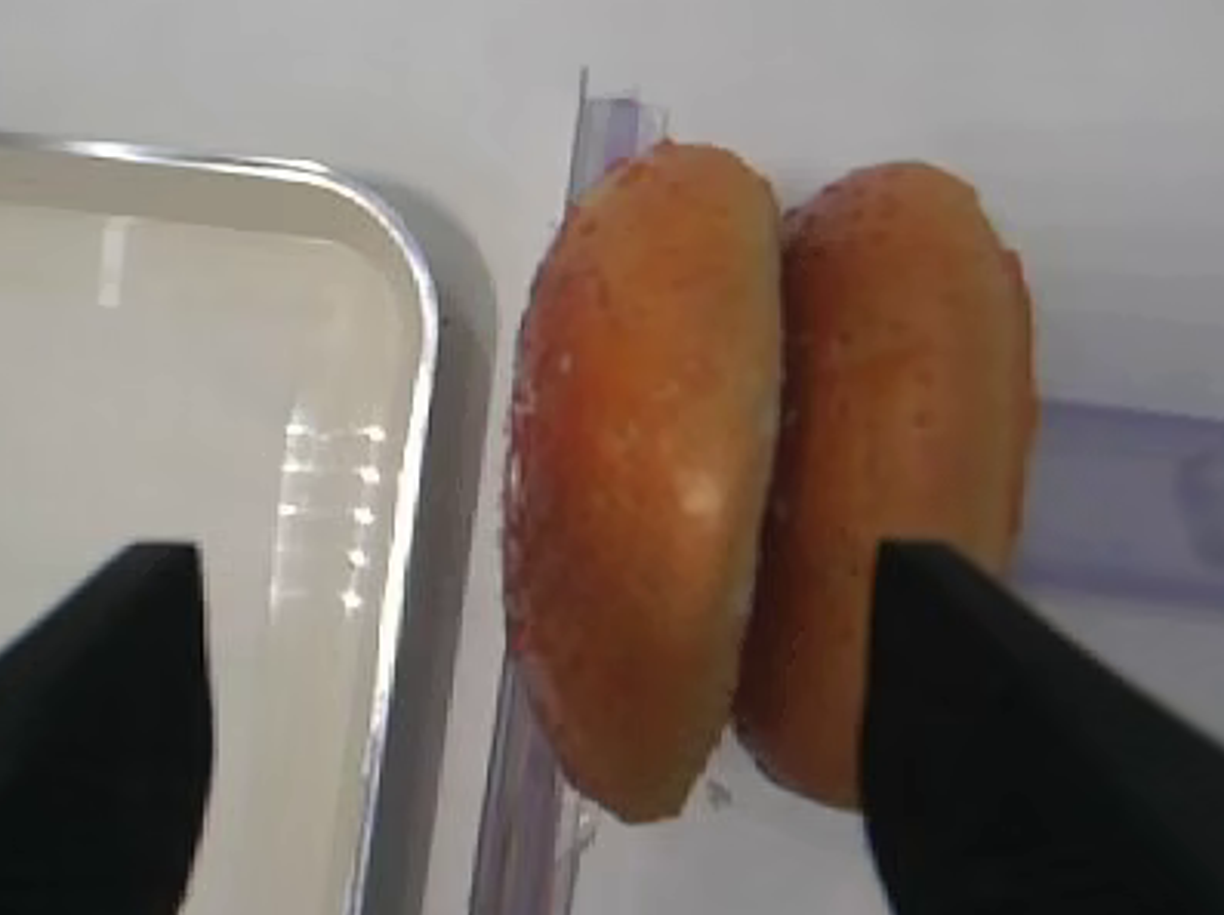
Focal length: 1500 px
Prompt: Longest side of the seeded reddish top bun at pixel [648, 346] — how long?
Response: 0.085m

